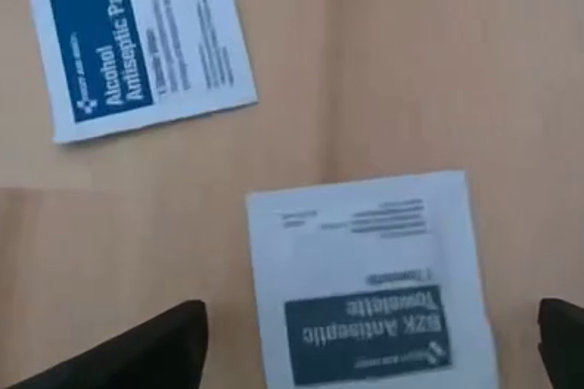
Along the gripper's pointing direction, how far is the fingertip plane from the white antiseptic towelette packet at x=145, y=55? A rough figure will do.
Around 0.03 m to go.
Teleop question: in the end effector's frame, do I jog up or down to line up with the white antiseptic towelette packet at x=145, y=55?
It's up.
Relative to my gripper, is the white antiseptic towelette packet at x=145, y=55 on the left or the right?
That's left.
